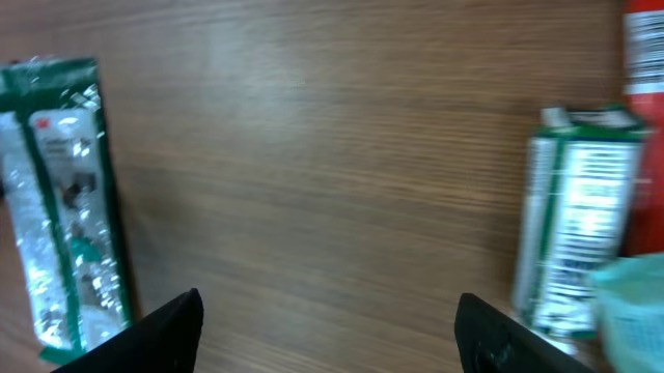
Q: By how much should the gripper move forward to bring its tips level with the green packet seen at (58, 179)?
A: Approx. 190 millimetres
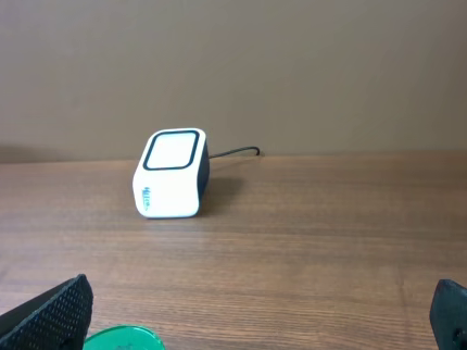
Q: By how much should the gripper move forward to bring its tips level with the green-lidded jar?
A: Approx. 73 millimetres
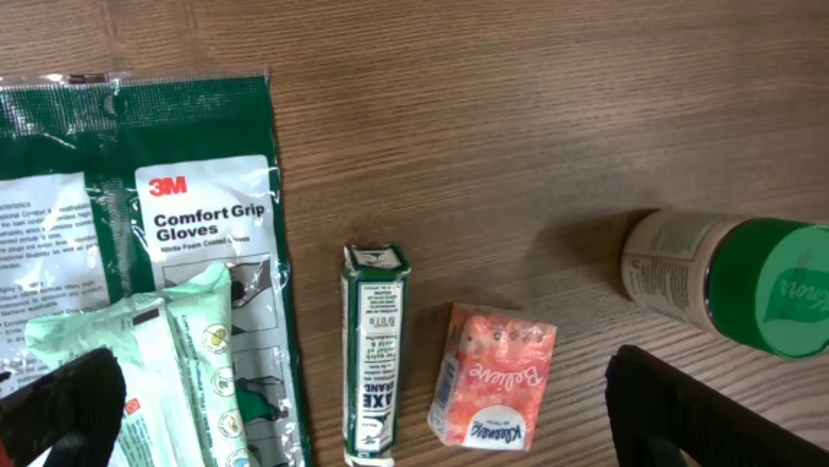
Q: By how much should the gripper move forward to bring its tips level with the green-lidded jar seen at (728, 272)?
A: Approx. 118 millimetres
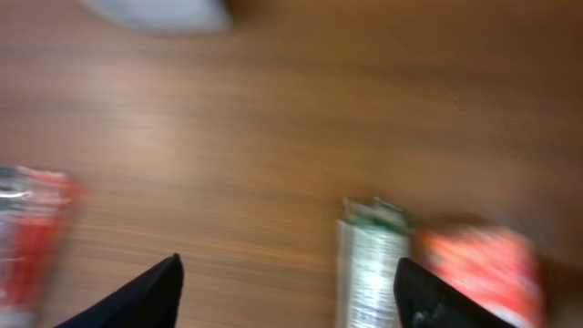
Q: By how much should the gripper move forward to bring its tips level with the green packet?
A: Approx. 96 millimetres
